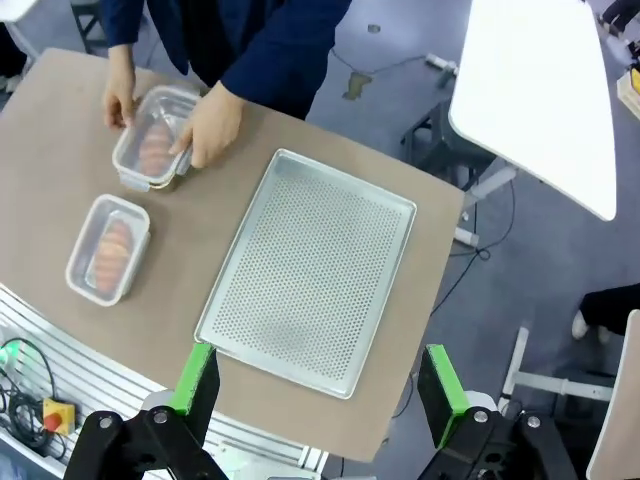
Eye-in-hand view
Operator: At what distance from the camera does the perforated metal tray at (315, 271) appear? A rough figure will do.
Robot: 674 mm
Operator: Find the depth of the point at (246, 23). A rough figure will do.
Robot: 588 mm
Operator: how far away is the perforated metal tray at (315, 271) from the point at (493, 200)
A rough figure will do.
Robot: 1437 mm
Operator: Depth to the point at (493, 200), please. A rough figure will do.
Robot: 1744 mm
Operator: Give an estimate of the distance between the point at (584, 239) and the point at (574, 182). A rough figure will do.
Robot: 1350 mm
Operator: For the point at (81, 326) and the point at (574, 182), whose distance to the camera is larger?
Robot: the point at (574, 182)
Operator: Guess how far the point at (169, 21) is from the lens. A rough figure will do.
Robot: 601 mm
Operator: Report the point-to-point distance between the point at (265, 410) and the point at (81, 326). A rough figure will do.
Robot: 401 mm
